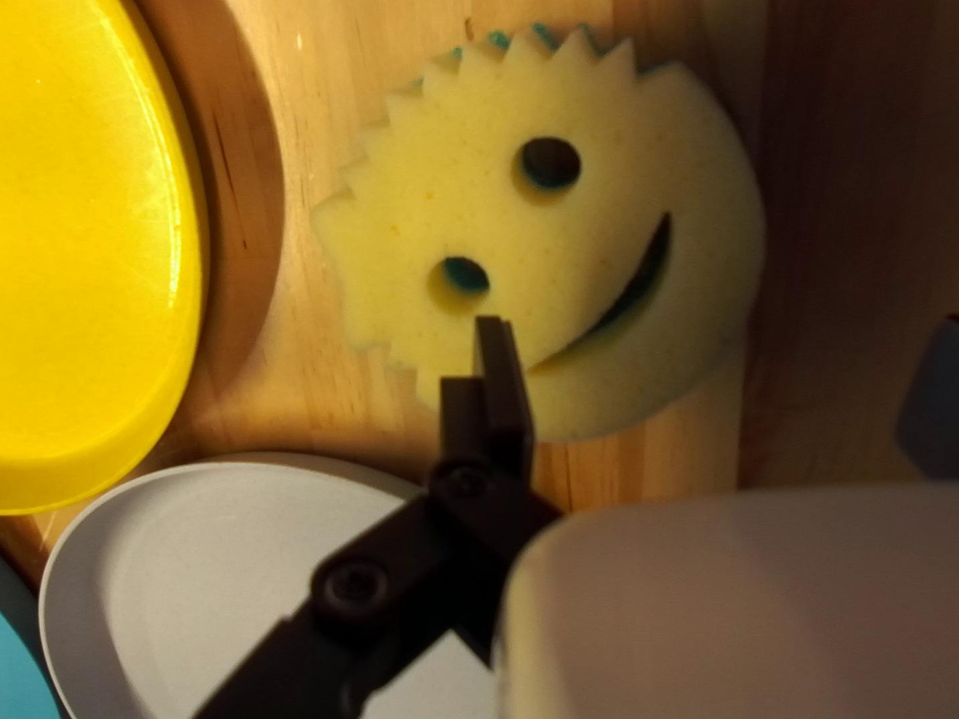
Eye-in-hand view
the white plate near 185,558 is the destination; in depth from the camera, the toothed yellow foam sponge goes farther
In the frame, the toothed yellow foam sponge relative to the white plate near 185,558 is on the right.
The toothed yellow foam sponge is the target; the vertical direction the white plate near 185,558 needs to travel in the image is up.
